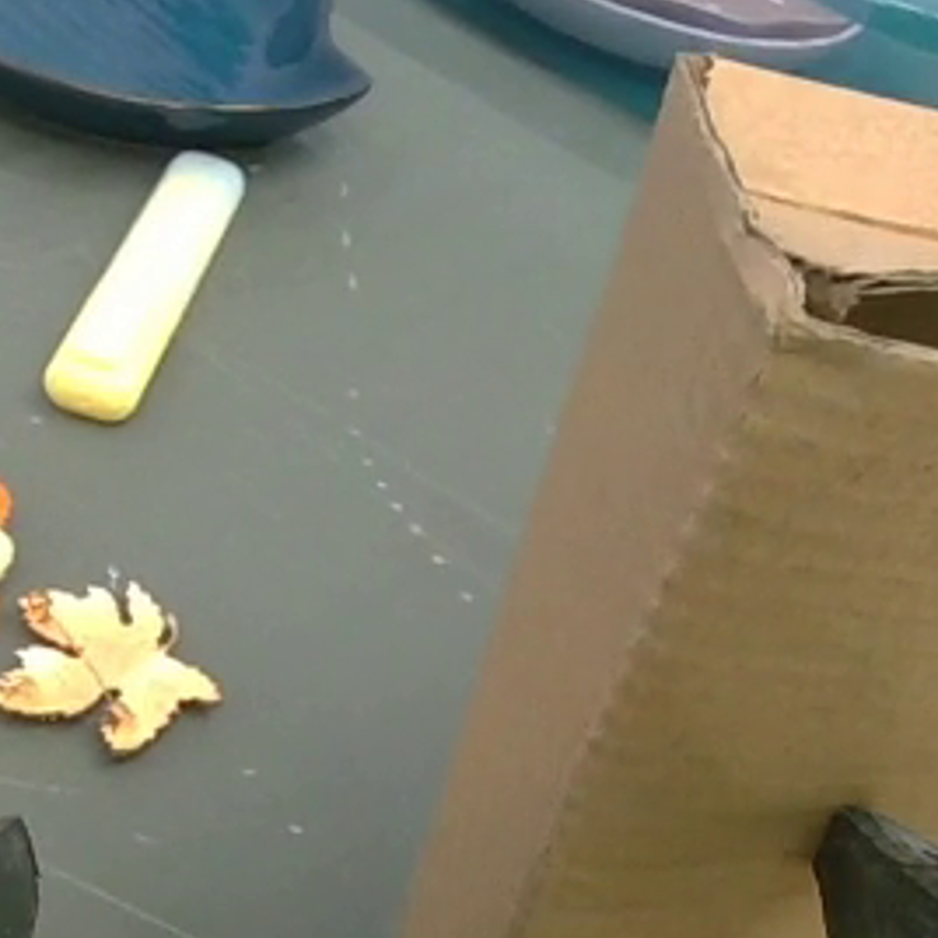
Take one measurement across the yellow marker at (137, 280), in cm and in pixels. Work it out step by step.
Real size ≈ 2.3 cm
Edges: (109, 267), (188, 306)
Size in pixels = √((188 - 109)² + (306 - 267)²) = 88 px
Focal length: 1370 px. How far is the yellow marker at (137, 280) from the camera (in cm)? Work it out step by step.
Distance = focal length · real size / size in pixels = 1370 · 2.3 / 88 = 35.8 cm
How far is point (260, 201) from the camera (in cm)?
42.7
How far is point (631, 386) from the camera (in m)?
0.139
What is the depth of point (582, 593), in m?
0.143
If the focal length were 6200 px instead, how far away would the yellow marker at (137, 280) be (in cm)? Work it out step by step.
Distance = focal length · real size / size in pixels = 6200 · 2.3 / 88 = 162.0 cm
